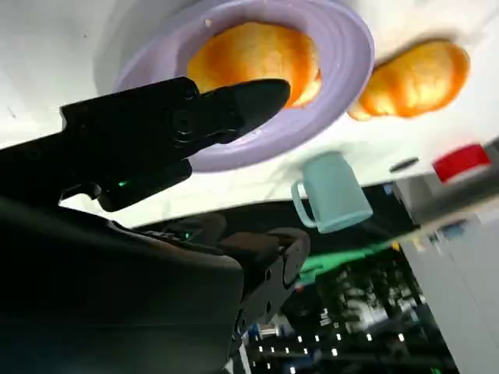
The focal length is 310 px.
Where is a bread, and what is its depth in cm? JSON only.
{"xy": [250, 51], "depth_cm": 17.4}
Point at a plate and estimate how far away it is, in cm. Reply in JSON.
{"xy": [341, 37], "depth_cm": 20.8}
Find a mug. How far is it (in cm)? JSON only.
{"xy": [340, 206], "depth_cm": 39.4}
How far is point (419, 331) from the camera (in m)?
3.227
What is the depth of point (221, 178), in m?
0.395
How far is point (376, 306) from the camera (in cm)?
347.6
